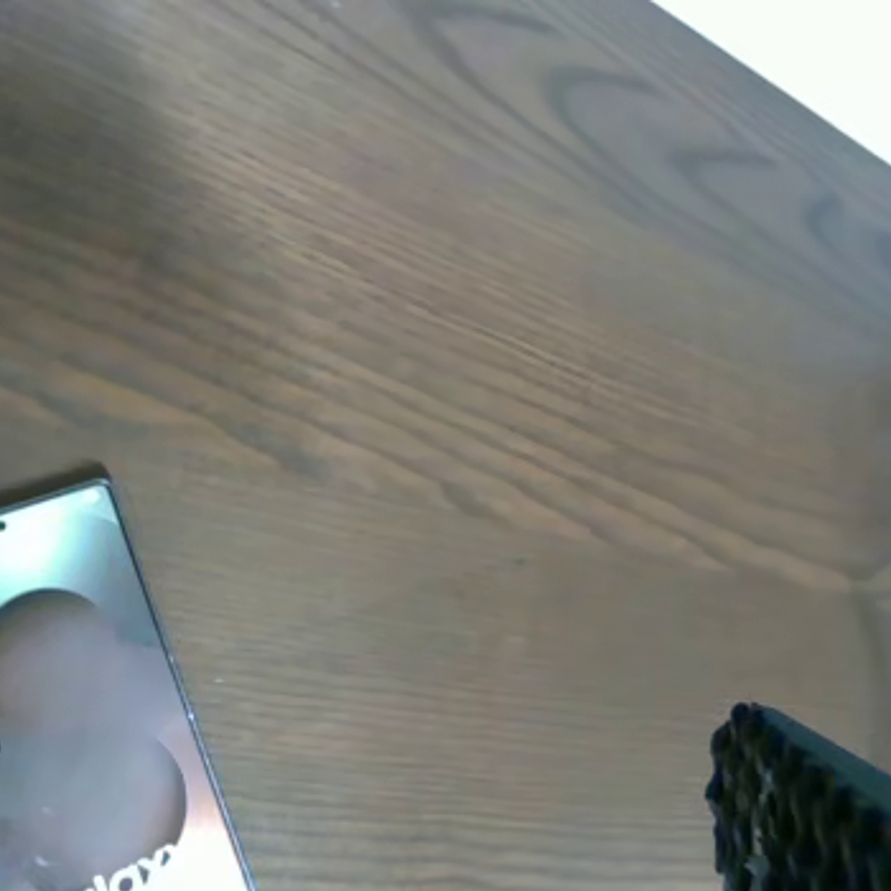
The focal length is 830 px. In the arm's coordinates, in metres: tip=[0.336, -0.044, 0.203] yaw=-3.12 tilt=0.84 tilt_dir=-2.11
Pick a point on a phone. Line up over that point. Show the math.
Phone: pixel (26, 622)
Spot straight below the gripper: (20, 681)
Gap right in the image ≈ 0.000 m
Gap up in the image ≈ 0.019 m
Image right, in the arm's axes = (cos(yaw), sin(yaw)) = (cos(-3.12), sin(-3.12)) = (-1.000, -0.022)
Image up, in the arm's axes = (-sin(yaw), cos(yaw)) = (0.022, -1.000)
Move = gap right × image right + gap up × image up = 0.000 × (-1.000, -0.022) + 0.019 × (0.022, -1.000) = (0.000, -0.019) m
Target = tip + move = (0.336, -0.044) + (0.000, -0.019) = (0.336, -0.063) m
Length of the move = √(0.000² + (-0.019)²) = 0.019 m
Lined up before the move (within 0.02 m)? 0.019 < 0.02, so yes
